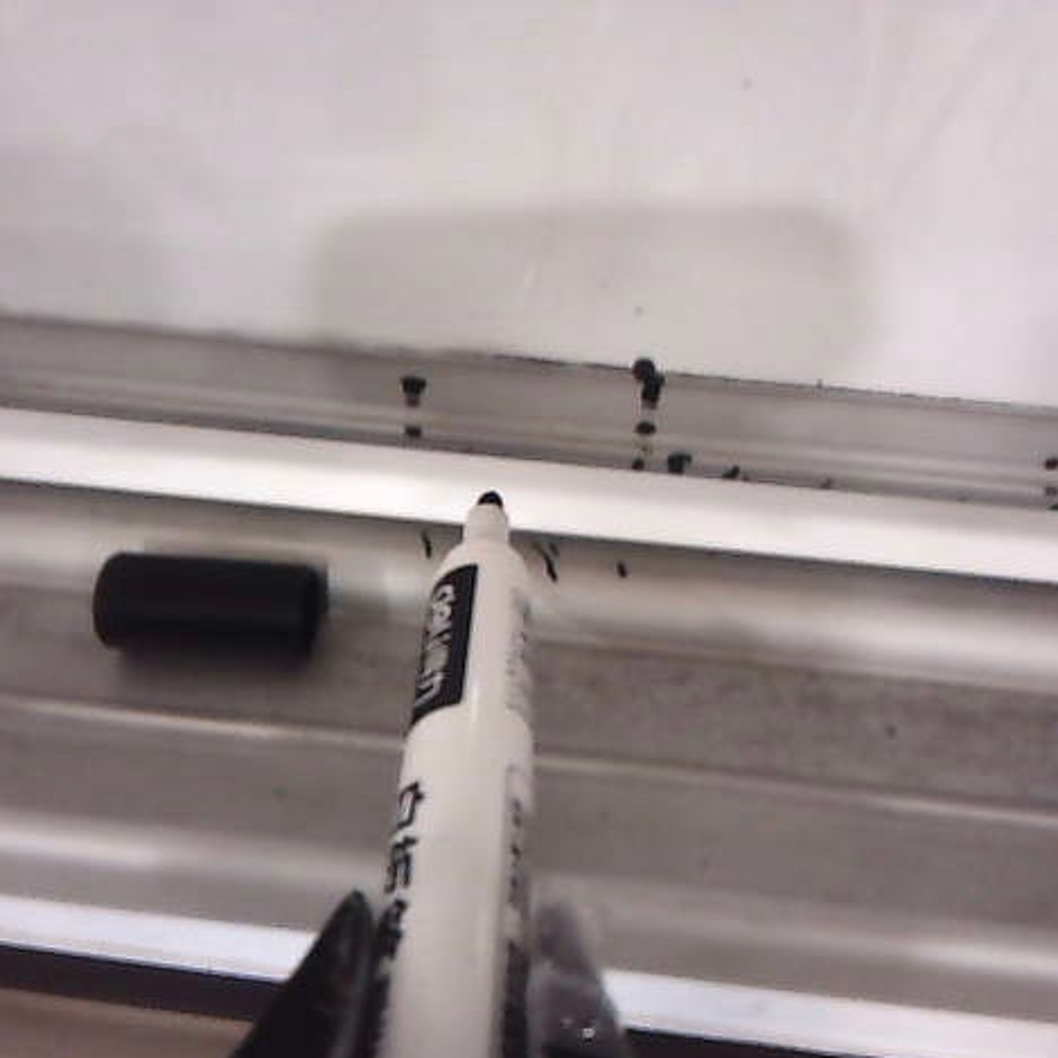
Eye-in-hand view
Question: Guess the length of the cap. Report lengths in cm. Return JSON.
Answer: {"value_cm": 3.5}

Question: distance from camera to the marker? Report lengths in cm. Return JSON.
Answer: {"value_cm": 10.9}

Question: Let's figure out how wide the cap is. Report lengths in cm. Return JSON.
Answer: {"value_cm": 1.4}

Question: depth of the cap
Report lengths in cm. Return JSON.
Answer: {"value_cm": 15.9}

